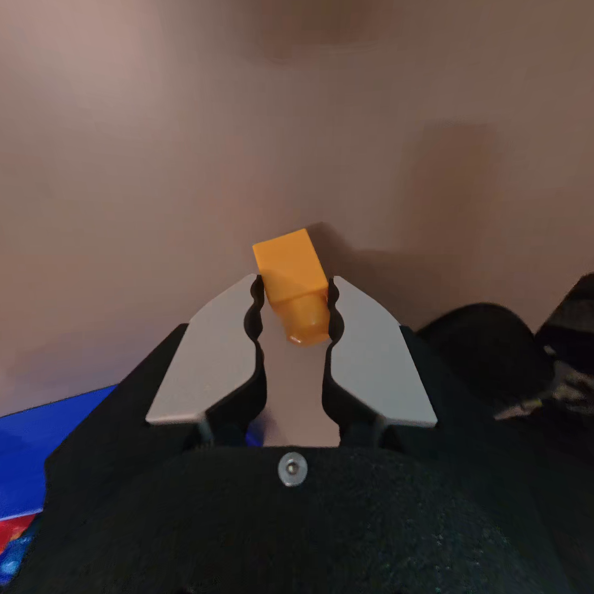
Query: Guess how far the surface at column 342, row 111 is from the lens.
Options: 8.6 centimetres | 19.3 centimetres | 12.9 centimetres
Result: 12.9 centimetres
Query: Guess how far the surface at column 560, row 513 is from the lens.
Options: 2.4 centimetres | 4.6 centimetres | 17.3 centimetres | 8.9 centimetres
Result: 17.3 centimetres
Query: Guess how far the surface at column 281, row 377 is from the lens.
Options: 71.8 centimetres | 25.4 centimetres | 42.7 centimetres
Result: 25.4 centimetres
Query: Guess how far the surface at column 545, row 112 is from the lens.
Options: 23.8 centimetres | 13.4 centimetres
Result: 13.4 centimetres
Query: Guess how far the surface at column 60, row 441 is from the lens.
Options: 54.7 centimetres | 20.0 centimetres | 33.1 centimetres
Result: 20.0 centimetres
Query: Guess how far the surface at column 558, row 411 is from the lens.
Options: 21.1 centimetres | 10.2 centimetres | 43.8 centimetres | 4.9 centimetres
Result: 21.1 centimetres
